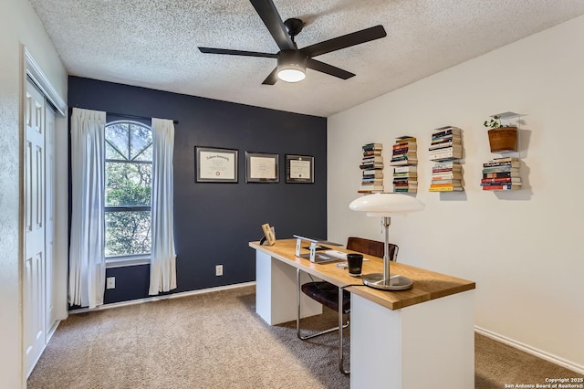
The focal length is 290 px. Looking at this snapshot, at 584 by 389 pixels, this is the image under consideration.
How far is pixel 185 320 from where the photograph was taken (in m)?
2.86

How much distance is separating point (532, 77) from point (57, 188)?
420 cm

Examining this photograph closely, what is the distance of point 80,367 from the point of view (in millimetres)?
2100

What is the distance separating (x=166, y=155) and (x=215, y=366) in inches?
89.7

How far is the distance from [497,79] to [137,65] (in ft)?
10.6

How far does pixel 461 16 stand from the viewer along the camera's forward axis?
2.03m

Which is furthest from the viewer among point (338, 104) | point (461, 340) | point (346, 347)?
point (338, 104)

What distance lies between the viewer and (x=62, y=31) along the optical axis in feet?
7.29

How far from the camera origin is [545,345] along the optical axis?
216cm

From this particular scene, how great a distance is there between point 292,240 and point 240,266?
1.18 meters

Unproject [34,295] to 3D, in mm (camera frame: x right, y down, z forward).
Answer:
(-1891, 740, 2152)

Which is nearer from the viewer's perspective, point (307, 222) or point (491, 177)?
point (491, 177)

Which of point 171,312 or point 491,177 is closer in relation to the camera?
point 491,177

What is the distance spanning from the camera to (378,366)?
4.80 ft

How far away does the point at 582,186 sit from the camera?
1.99 metres

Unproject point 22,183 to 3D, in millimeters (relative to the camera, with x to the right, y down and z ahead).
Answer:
(-1562, -66, 1700)

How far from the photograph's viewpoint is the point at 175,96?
352cm

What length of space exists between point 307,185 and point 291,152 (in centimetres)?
55

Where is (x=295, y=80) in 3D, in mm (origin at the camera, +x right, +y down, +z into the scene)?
(23, -824, 2129)

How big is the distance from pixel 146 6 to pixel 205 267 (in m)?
2.75

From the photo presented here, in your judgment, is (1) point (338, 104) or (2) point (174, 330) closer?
(2) point (174, 330)

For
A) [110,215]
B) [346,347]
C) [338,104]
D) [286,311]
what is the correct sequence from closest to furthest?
[346,347] < [286,311] < [110,215] < [338,104]

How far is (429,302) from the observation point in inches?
56.5
